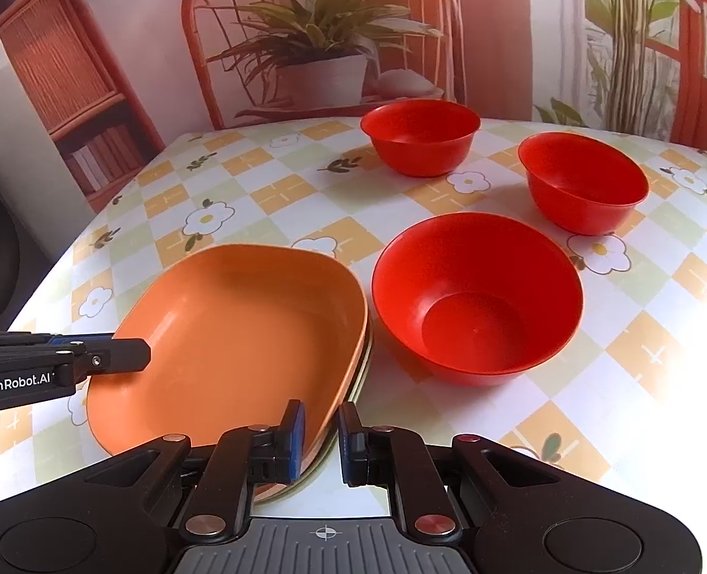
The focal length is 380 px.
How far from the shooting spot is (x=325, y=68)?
1.796 feet

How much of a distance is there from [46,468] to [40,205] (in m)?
1.254

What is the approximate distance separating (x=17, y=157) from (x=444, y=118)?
1.295m

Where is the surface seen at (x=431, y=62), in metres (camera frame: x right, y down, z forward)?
(0.127, -0.351, 0.528)

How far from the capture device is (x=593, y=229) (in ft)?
0.861

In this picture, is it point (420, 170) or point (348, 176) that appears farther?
point (348, 176)

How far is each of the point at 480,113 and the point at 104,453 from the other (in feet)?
2.187

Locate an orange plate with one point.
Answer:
[235,336]

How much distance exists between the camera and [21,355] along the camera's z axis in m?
0.107

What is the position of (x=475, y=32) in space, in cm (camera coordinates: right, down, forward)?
(19.0, -38.5, 47.6)

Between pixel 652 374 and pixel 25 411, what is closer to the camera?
pixel 652 374

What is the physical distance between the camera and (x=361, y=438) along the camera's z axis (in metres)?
0.096

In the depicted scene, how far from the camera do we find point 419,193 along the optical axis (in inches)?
13.88

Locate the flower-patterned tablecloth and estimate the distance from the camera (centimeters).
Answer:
(256, 200), 39.0 centimeters

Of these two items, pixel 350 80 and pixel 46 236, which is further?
pixel 46 236

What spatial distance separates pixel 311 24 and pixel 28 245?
1.302 m

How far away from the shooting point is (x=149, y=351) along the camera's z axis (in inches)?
7.06

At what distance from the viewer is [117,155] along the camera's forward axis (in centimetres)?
63.6

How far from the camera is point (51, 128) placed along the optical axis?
54.0 centimetres
